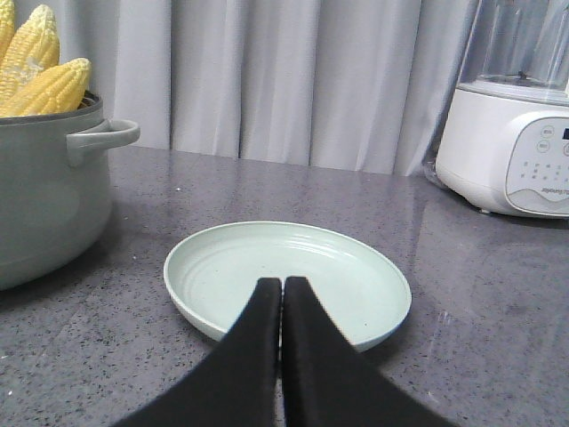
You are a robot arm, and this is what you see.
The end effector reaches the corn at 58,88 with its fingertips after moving 19.0cm left, 2.2cm up and 29.0cm forward.
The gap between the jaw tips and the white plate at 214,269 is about 27.6cm.
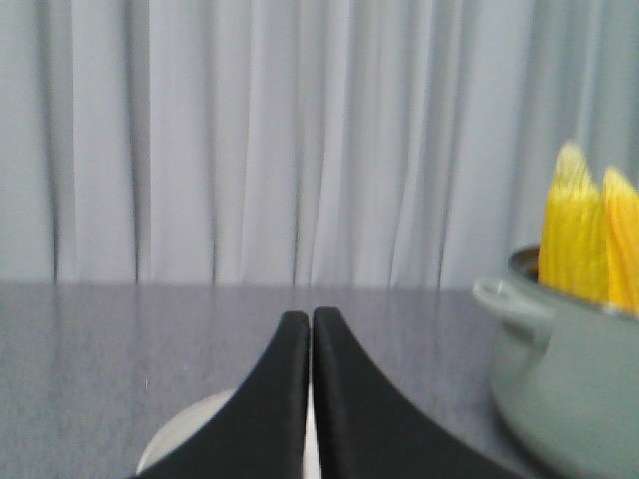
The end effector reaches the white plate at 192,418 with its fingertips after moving 8.3cm left, 20.4cm down and 19.3cm forward.
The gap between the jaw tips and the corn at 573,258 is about 31.4cm.
